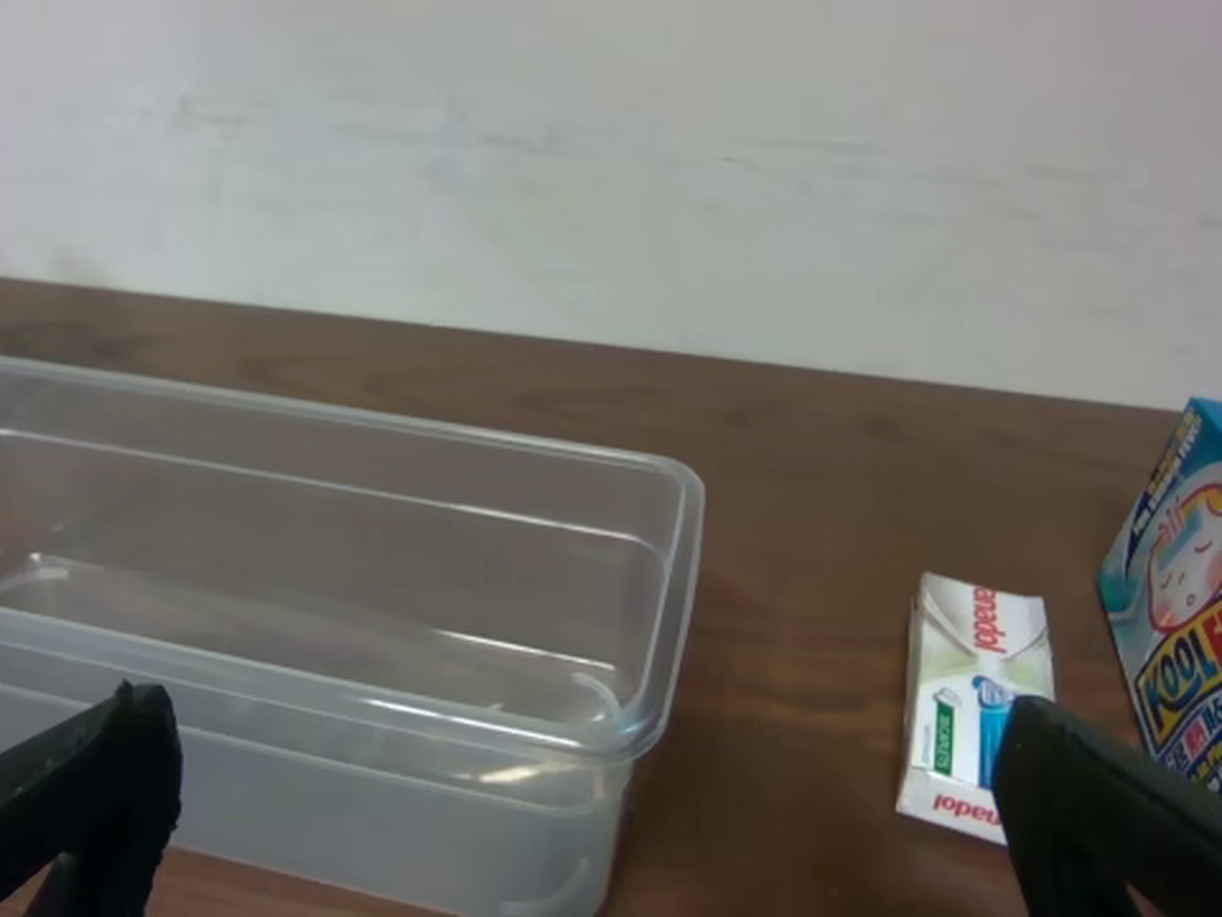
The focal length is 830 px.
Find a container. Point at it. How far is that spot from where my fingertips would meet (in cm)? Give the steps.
Where the fingertips would meet: at (583, 758), depth ~ 9.5 cm
Container: at (393, 587), depth ~ 34.8 cm
Forward = object depth - fingertip depth = 34.8 - 9.5 = 25.3 cm
Right of the fingertips ~ -8.1 cm
Down from the fingertips ~ 2.1 cm
Total distance = sqrt(forward**2 + right**2 + down**2) = sqrt(25.3**2 + (-8.1)**2 + 2.1**2) = 26.6 cm
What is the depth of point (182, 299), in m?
0.67
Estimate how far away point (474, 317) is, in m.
0.64
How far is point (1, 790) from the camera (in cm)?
6.8
